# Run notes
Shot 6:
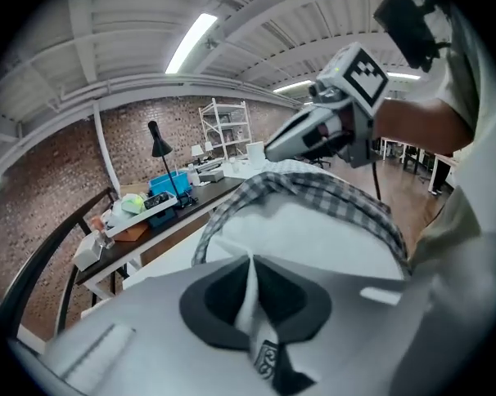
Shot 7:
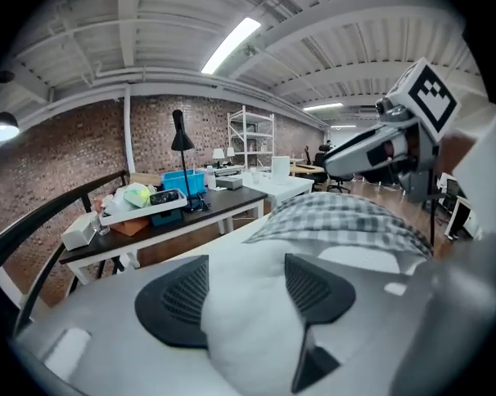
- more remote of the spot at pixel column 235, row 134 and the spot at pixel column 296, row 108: spot at pixel column 296, row 108
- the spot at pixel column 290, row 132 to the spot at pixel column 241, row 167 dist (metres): 3.0
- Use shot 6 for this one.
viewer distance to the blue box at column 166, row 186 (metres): 0.8
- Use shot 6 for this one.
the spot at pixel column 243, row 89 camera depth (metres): 3.0
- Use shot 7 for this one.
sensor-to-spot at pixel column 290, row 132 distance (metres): 4.1
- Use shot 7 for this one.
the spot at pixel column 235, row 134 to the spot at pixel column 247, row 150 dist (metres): 0.5
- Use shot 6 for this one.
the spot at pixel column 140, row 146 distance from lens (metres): 1.8
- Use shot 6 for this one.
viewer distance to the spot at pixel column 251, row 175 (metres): 0.9
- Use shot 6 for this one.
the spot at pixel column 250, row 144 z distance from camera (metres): 1.0
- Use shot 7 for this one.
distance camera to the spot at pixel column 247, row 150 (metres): 3.1
